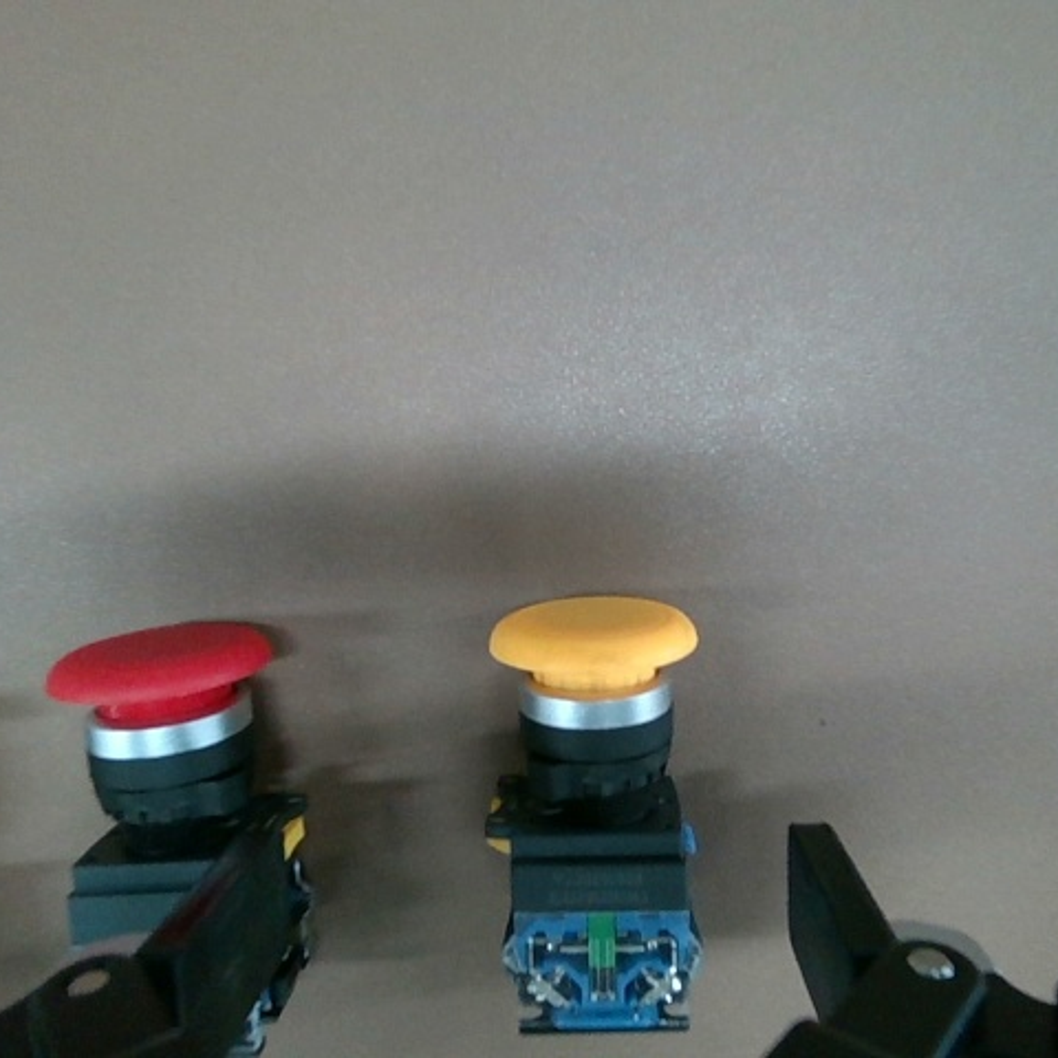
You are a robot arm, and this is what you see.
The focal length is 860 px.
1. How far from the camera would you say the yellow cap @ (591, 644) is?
About 15.9cm from the camera.
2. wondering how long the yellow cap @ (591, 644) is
Probably 3.9cm.
